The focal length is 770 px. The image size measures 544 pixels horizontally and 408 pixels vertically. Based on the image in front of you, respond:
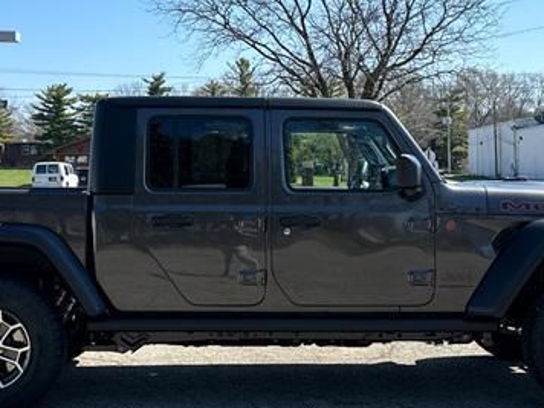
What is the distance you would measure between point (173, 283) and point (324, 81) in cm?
2321

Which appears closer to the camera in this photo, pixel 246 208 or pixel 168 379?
pixel 246 208

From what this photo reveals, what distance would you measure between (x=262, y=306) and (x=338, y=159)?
107 centimetres

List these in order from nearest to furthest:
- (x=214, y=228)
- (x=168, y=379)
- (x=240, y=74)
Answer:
1. (x=214, y=228)
2. (x=168, y=379)
3. (x=240, y=74)

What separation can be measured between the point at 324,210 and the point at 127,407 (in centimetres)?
184

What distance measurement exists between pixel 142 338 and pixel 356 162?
1788 mm

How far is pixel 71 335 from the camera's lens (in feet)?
17.8

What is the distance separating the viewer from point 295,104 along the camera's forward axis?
5.06m

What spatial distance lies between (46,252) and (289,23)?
23.7 metres

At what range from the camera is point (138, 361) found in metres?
6.37

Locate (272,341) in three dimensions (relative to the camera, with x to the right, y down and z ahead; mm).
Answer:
(4, 887, 4955)

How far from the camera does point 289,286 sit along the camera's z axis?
488cm

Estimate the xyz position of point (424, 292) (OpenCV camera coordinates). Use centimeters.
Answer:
(97, 57, 494)

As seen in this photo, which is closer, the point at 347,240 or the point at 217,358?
the point at 347,240

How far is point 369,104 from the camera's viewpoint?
16.8ft

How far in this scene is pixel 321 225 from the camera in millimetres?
4873

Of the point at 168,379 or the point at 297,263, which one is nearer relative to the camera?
the point at 297,263

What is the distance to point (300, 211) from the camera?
16.0 ft

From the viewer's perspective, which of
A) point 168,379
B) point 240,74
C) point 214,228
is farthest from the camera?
point 240,74

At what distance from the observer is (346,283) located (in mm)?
4899

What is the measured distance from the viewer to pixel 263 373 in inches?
235

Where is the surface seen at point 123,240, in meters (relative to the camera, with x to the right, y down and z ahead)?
(-0.94, 0.23, 4.82)

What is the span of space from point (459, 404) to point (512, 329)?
0.90 metres
